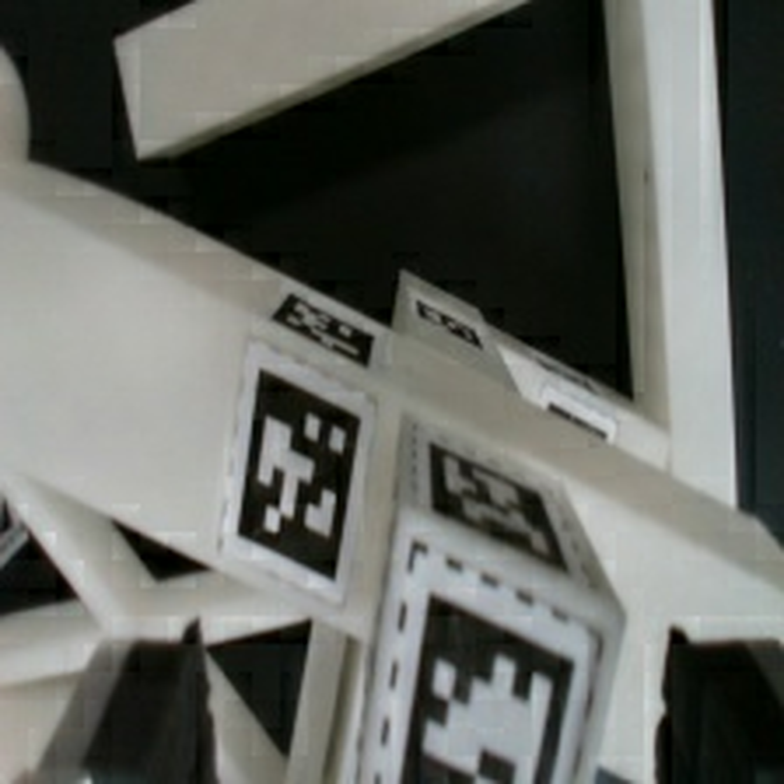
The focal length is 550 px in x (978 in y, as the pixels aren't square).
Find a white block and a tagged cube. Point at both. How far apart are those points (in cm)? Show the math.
White block: at (204, 68), depth ≈ 16.4 cm
Tagged cube: at (498, 631), depth ≈ 7.3 cm
Difference across the image ≈ 10.0 cm
Depth difference = 16.4 − 7.3 = 9.1 cm
Straight-line distance = √(difference across the image² + depth difference²) = √(10.0² + 9.1²) = 13.5 cm
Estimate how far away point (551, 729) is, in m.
0.075
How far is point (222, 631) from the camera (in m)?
0.122
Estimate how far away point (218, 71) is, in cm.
16.4
